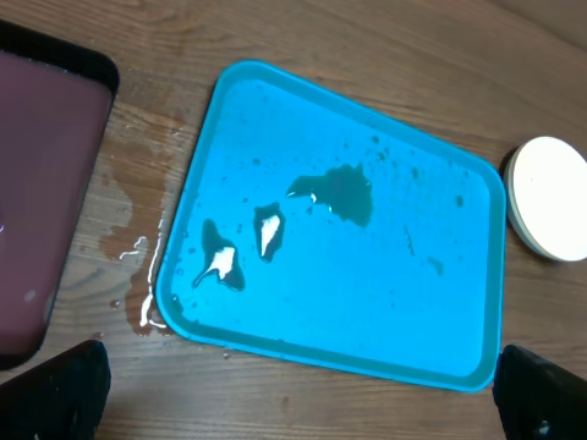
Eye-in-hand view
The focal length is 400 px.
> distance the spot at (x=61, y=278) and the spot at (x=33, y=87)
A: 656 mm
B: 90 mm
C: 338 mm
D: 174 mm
D: 174 mm
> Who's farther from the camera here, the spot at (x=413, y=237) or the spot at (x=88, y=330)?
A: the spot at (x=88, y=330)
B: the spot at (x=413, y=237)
B: the spot at (x=413, y=237)
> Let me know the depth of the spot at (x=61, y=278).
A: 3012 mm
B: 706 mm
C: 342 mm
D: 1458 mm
C: 342 mm
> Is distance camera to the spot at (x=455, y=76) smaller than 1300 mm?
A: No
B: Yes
B: Yes
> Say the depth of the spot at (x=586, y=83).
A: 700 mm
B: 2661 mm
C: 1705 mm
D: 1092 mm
A: 700 mm
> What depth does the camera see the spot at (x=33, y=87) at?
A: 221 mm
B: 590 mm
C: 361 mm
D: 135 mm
C: 361 mm
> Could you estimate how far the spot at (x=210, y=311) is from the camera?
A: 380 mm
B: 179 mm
A: 380 mm
